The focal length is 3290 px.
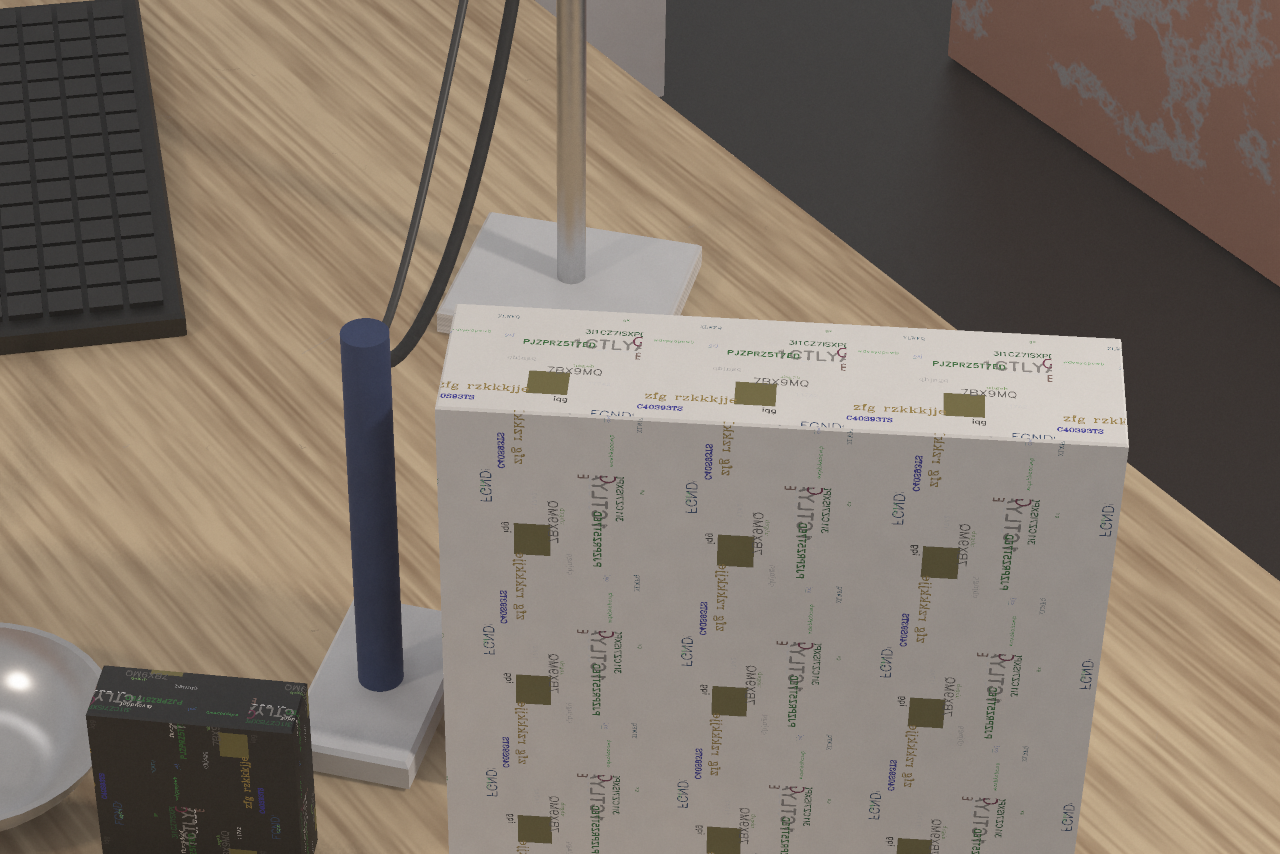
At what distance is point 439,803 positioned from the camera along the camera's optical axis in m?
1.329

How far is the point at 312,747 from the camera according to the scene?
1334 mm

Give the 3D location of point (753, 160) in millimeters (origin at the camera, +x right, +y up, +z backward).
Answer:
(101, 237, -2921)

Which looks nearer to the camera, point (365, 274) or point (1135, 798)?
point (1135, 798)

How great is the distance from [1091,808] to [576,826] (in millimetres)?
279

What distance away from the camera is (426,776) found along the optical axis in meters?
1.341

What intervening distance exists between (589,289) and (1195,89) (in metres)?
1.307

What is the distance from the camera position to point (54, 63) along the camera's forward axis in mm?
1735

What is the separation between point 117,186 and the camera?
1.645m

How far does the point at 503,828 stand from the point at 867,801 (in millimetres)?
128

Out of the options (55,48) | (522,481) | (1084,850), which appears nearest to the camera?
(522,481)

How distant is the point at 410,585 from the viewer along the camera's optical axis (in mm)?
1435

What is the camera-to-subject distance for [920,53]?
10.062ft

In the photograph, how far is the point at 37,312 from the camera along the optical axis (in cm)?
156.0

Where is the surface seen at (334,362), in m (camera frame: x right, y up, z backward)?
(-0.145, 0.031, -1.561)

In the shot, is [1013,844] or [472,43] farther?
[472,43]

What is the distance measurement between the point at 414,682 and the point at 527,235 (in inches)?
12.88

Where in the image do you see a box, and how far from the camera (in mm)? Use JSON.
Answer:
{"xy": [201, 764], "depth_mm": 1252}
